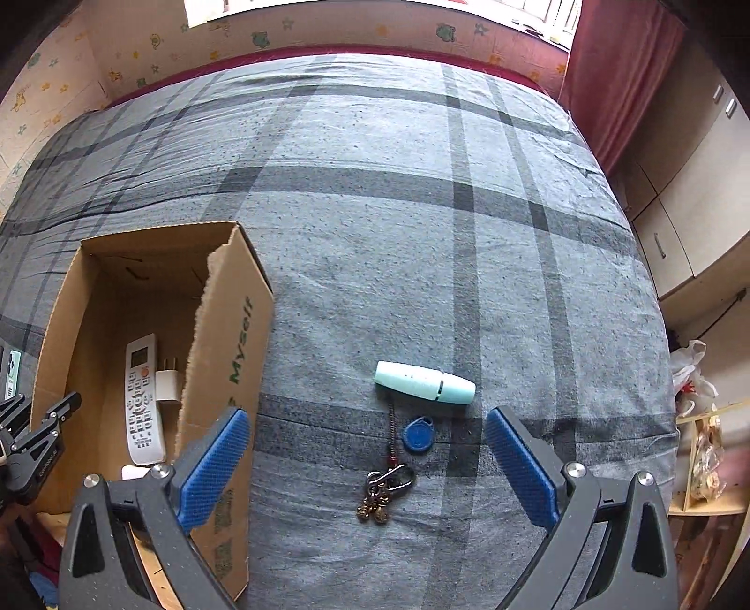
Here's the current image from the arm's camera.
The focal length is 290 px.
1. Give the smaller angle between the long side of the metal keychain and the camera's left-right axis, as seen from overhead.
75°
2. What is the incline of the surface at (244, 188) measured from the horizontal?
0°
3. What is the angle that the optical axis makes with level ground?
65°
